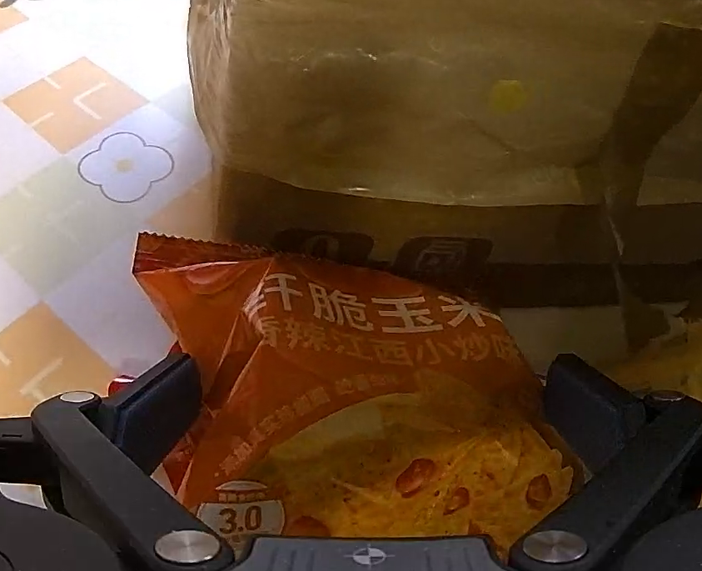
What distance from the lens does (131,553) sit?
6.6cm

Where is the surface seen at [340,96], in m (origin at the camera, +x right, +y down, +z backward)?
(-0.003, -0.047, -0.150)

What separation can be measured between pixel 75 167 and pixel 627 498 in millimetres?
256

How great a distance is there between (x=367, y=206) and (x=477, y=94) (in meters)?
0.052

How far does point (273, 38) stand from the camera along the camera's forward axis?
0.439 feet

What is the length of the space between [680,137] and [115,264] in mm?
213

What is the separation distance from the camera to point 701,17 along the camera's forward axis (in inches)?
5.30

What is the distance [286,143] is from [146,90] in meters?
0.168

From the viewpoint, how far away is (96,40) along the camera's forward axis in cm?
30.6

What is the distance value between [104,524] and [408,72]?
0.119 metres

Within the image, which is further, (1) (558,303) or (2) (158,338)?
(1) (558,303)

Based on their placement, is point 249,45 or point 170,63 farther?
point 170,63

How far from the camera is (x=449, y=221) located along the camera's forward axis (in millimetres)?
202

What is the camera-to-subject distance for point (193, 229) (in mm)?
254

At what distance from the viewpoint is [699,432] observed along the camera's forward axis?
0.271 feet

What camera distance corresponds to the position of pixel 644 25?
136 mm

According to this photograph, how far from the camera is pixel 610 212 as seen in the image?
20.2 cm

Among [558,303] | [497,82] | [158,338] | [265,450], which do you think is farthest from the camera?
[558,303]

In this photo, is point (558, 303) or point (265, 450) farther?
point (558, 303)

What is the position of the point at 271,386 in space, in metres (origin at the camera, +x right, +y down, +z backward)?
(-0.017, 0.021, -0.130)

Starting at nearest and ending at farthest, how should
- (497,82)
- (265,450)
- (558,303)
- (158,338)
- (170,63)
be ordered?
(265,450), (497,82), (158,338), (558,303), (170,63)

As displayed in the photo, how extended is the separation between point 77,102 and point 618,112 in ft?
0.808

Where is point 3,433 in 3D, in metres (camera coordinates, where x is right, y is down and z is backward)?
(-0.057, 0.026, -0.089)
